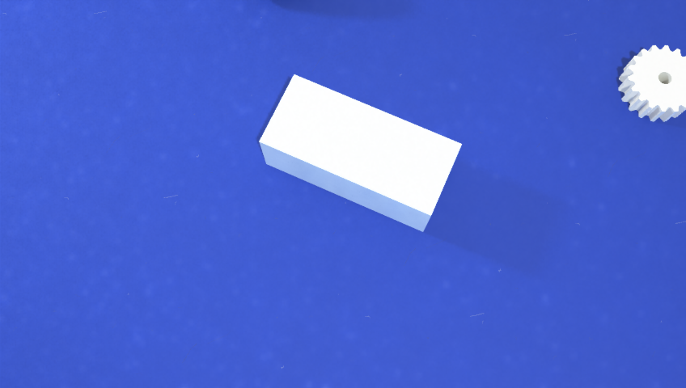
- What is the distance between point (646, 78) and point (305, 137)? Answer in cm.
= 27
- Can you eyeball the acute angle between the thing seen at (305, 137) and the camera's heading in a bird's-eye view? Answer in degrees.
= 66
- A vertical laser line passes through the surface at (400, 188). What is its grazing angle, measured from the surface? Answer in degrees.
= 90
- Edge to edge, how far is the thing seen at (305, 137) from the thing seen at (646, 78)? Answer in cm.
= 15
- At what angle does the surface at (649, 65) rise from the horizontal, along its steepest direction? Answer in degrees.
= 0
